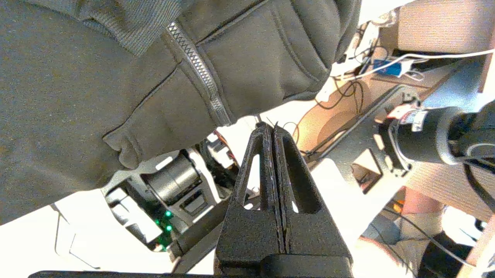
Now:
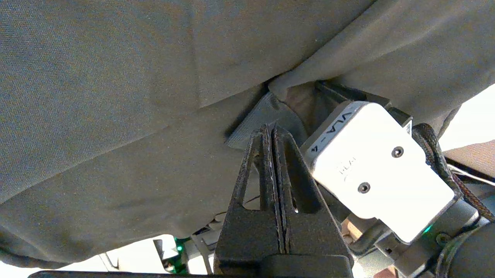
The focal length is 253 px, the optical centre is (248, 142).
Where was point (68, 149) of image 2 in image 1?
out of view
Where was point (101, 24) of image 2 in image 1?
out of view
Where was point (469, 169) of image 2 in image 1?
[429, 53]
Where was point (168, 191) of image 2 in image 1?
out of view
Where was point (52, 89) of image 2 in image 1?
out of view
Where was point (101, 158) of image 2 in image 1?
out of view
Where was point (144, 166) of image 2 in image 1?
out of view
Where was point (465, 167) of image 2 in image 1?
[425, 52]
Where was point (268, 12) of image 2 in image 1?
out of view
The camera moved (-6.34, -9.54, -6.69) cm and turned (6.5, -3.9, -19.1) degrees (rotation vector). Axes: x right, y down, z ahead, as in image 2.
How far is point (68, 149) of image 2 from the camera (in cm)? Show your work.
Match in image 1: out of view, so can't triangulate
Depth ≈ 15.7 cm
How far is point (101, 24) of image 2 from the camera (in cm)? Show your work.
Match in image 1: out of view, so can't triangulate
Depth ≈ 14.1 cm
